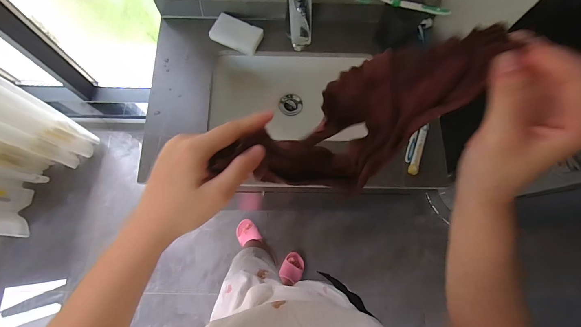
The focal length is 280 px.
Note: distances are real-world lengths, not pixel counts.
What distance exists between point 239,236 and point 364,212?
57.6 centimetres

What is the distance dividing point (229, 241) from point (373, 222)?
0.669 metres

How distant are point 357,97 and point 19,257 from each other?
1.660 metres

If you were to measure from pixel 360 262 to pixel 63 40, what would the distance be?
1590mm

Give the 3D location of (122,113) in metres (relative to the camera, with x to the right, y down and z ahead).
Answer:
(-0.846, -0.250, 1.372)

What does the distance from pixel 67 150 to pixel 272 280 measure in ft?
3.828

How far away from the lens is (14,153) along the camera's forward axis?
3.551 feet

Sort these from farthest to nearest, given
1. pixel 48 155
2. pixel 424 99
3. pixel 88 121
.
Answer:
1. pixel 88 121
2. pixel 48 155
3. pixel 424 99

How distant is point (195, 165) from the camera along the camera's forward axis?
0.203 m

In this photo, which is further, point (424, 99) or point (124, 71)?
point (124, 71)

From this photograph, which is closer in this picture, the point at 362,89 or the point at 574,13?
the point at 362,89

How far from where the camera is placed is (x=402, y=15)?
0.556 meters

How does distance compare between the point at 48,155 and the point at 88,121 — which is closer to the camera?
the point at 48,155

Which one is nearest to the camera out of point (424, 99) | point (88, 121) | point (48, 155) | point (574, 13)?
point (424, 99)

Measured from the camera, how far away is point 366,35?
62.9 cm

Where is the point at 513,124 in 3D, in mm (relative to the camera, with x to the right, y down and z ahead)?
(138, -24, 179)

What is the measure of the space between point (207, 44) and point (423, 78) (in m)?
0.510

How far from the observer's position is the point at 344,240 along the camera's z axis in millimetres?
1285

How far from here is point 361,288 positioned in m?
1.267

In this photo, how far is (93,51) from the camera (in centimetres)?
125.3

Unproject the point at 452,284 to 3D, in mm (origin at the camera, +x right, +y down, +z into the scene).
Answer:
(163, 124, 285)

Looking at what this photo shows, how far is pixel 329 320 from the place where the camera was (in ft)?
1.104

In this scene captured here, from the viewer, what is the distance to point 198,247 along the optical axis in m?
1.276
